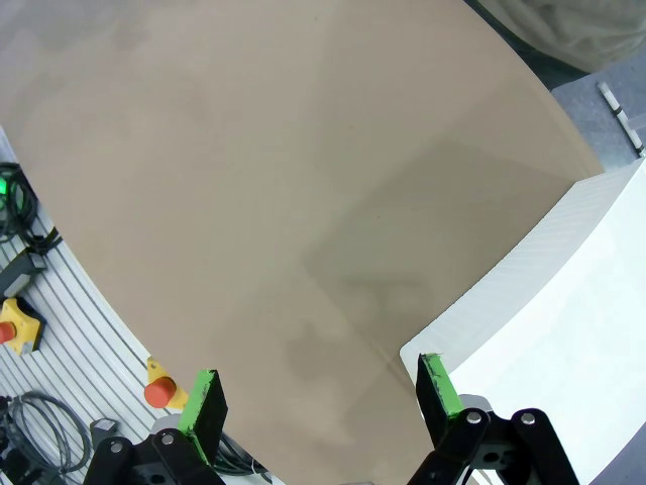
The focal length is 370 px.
Figure out the depth difference between point (626, 135) and the closer point (566, 414)
[millimeters]
=> 956 millimetres
What's the depth to point (200, 175)? [millimeters]
=> 385 millimetres
What's the camera depth reading for point (373, 330)? [millimeters]
=> 391 millimetres
Based on this photo, what's the distance between point (181, 55) and point (566, 414)? [millimeters]
=> 570 millimetres
Is point (181, 55) in excess of 300 millimetres from the lens? Yes or no?
=> yes
is point (361, 471) closer than 250 millimetres to the camera
Yes or no?
=> no
Camera-to-point (270, 173) range? [millimeters]
=> 385 millimetres
